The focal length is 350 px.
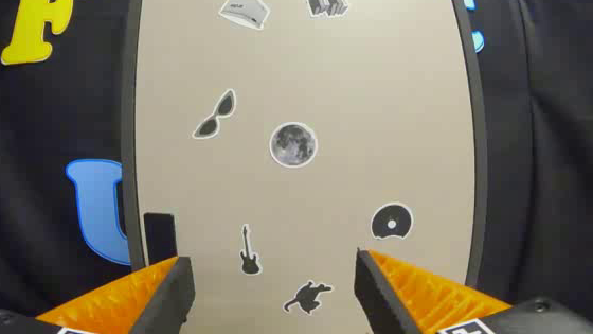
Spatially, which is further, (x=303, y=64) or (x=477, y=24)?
(x=477, y=24)

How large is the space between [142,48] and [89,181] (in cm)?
60.3

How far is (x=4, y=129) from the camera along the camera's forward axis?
0.745 metres

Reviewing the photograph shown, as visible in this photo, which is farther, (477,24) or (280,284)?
(477,24)

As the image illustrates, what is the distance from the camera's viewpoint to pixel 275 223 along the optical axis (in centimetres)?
33.4

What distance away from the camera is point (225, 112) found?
32.8cm

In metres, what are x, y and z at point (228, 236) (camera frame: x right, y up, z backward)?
(-0.066, -0.081, -0.335)

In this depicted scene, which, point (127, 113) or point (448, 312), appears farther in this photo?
point (127, 113)

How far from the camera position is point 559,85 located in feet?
2.528

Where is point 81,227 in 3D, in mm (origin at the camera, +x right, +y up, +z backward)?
(-569, -213, -799)

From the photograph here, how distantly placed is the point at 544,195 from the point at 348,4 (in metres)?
0.943

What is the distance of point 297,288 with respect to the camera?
1.113ft

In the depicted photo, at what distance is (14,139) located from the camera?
2.479ft

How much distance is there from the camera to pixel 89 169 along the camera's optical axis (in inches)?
30.26

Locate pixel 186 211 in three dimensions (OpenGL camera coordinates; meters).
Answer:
(-0.107, -0.054, -0.333)

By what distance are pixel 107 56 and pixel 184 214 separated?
27.80 inches

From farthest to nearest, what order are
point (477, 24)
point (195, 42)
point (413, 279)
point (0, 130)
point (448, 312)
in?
point (477, 24) → point (0, 130) → point (195, 42) → point (413, 279) → point (448, 312)

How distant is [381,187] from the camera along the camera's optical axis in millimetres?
333

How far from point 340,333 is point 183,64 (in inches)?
14.65

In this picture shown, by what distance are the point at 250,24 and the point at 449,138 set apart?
0.803 feet

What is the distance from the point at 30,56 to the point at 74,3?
227mm

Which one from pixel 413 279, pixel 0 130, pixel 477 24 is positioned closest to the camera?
pixel 413 279

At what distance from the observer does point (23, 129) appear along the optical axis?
0.760 meters
